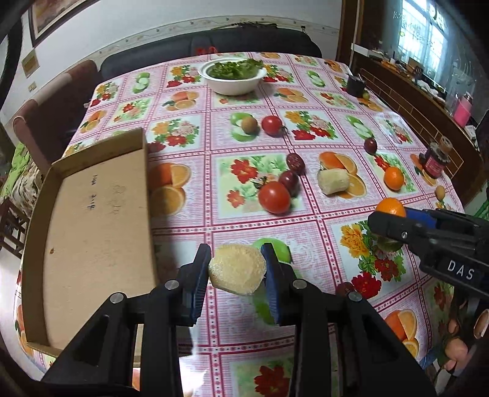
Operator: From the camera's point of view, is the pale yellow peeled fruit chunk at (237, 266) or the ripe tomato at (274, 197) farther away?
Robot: The ripe tomato, I'd say.
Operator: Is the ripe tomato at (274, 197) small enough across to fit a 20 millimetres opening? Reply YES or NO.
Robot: NO
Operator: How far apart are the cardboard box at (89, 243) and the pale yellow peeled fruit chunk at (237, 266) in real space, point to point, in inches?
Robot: roughly 7.6 inches
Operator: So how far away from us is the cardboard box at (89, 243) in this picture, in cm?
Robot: Its depth is about 17.3 centimetres.
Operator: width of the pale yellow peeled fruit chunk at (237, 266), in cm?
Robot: That'd be about 3.0 centimetres.
